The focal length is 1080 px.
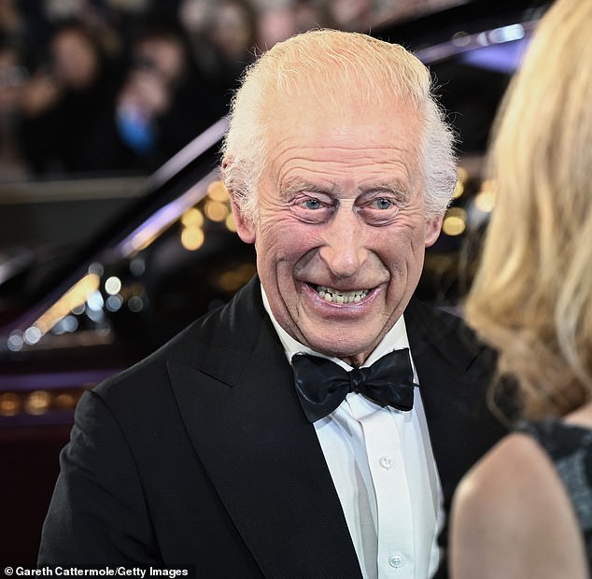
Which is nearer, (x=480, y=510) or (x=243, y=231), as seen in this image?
(x=480, y=510)

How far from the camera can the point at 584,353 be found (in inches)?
45.6

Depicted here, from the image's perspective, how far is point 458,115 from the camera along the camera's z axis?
9.36ft

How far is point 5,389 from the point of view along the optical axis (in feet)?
9.91

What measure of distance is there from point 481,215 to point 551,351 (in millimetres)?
1845

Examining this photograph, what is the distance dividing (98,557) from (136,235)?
149cm

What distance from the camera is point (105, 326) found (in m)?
3.08

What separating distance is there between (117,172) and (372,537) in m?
6.36

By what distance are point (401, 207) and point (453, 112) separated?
934 mm

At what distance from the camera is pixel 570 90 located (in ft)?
3.68

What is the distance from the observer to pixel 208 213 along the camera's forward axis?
3.00m

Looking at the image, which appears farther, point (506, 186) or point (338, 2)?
point (338, 2)

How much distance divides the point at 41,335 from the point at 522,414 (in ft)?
6.38

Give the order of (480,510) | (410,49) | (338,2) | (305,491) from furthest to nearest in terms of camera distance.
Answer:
1. (338,2)
2. (410,49)
3. (305,491)
4. (480,510)

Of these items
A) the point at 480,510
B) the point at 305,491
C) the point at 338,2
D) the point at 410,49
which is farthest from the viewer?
the point at 338,2

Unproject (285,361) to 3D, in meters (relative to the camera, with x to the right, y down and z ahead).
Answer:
(-0.02, 0.12, 1.83)

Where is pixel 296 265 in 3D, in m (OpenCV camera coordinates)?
(0.00, -0.04, 1.76)

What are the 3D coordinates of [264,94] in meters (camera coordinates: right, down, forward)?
(-0.05, -0.31, 1.74)

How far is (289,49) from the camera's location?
69.5 inches

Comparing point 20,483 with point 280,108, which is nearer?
point 280,108

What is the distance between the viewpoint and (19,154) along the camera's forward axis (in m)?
7.96

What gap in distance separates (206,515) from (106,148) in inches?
249

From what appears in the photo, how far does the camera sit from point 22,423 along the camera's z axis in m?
2.95
